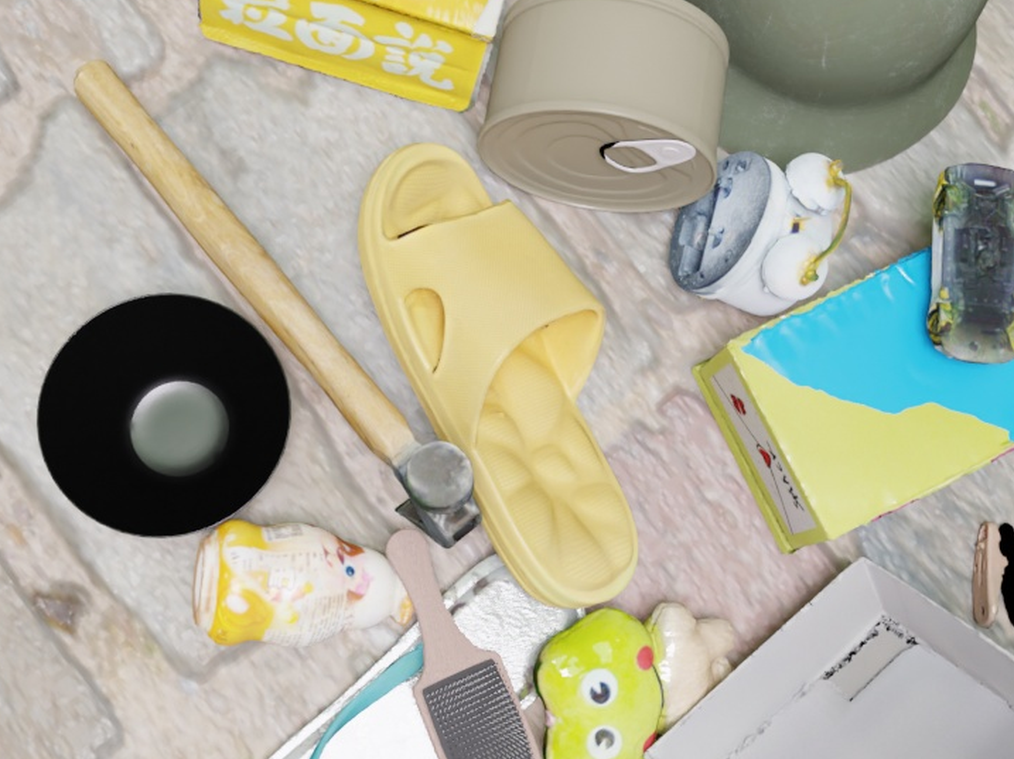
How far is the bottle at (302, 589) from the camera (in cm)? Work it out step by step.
Edges: (193, 592), (407, 592)
Real size ≈ 10.8 cm
Size in the image = 407 - 193 = 214 px
Focal length ≈ 1300 px
Depth = focal length * real size / size in the image = 1300 * 10.8 / 214 = 65.6 cm
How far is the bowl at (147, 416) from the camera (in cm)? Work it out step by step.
Edges: (36, 416), (291, 416)
Real size ≈ 13.2 cm
Size in the image = 291 - 36 = 255 px
Depth = focal length * real size / size in the image = 1300 * 13.2 / 255 = 67.3 cm
